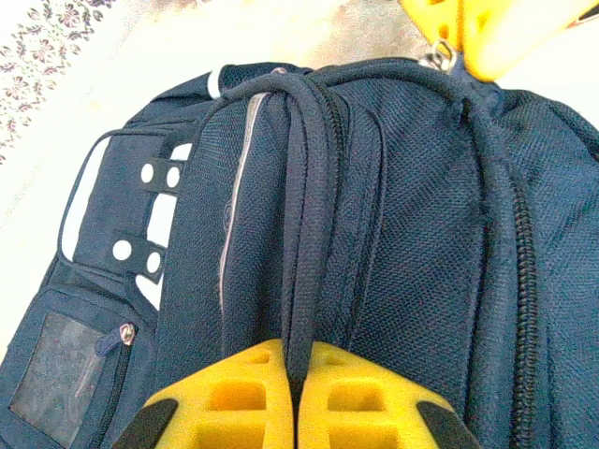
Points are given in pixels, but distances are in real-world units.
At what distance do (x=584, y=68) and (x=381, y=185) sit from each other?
0.242 metres

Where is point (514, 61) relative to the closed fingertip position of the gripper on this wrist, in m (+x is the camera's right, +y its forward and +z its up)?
(0.068, 0.019, 0.086)

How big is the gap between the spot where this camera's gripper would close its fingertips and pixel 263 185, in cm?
5.0

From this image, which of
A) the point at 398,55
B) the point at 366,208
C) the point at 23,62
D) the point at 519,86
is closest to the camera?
the point at 366,208

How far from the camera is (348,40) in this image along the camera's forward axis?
35.1 cm

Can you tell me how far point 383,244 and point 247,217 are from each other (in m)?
0.040

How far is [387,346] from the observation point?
0.091 meters

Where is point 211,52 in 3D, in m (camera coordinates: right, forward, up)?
(-0.097, 0.436, 0.208)

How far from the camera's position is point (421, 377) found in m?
0.085

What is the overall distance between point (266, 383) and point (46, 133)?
22.36 inches

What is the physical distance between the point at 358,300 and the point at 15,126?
553 millimetres

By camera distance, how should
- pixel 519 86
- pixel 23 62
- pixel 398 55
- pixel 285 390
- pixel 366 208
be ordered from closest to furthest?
pixel 285 390 < pixel 366 208 < pixel 519 86 < pixel 398 55 < pixel 23 62

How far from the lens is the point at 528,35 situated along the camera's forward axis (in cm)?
10.7

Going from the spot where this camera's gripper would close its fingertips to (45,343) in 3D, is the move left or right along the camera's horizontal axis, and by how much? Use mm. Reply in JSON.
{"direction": "left", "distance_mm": 184}

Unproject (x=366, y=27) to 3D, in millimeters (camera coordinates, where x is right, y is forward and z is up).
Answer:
(70, 348, 190)

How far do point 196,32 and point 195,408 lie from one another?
0.505m

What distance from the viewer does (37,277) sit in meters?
0.411

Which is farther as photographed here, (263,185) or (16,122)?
(16,122)

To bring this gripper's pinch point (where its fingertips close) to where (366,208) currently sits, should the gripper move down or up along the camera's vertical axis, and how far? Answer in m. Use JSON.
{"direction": "up", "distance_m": 0.040}

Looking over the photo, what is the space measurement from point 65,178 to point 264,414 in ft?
1.654

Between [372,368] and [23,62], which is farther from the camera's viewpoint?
[23,62]

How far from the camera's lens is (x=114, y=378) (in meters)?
0.238

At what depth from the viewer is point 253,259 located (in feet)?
0.353

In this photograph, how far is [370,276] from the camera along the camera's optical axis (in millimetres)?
98

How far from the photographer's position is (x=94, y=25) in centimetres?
51.2

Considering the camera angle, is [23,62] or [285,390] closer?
[285,390]

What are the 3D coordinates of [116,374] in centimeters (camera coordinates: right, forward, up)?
(-11.6, 23.8, -9.6)
